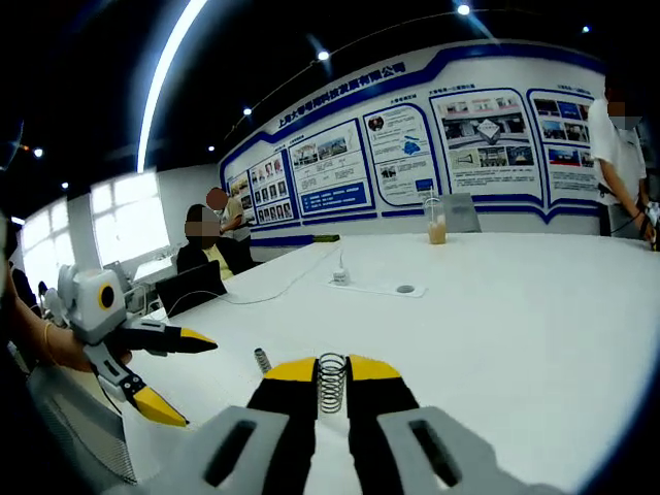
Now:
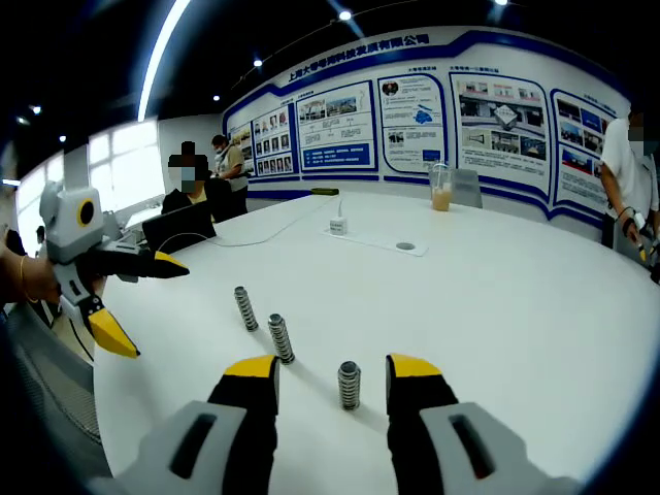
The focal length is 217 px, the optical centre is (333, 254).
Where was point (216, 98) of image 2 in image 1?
[210, 148]
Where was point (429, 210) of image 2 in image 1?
[427, 246]
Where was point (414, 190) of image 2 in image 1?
[412, 222]
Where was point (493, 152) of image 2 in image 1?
[483, 169]
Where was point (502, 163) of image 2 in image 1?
[493, 178]
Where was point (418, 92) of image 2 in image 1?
[402, 123]
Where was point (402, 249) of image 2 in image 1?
[403, 292]
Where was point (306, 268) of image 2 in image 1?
[316, 322]
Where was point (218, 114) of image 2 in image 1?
[214, 165]
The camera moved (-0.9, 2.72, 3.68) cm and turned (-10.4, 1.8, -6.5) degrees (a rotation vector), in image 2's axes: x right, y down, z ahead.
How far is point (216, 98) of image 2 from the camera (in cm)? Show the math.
Same point in image 1: (210, 148)
Lens distortion: too large to triangulate
Depth ≈ 293.7 cm
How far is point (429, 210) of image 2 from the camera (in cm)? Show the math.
Same point in image 1: (427, 246)
Lens distortion: too large to triangulate
Depth ≈ 72.9 cm
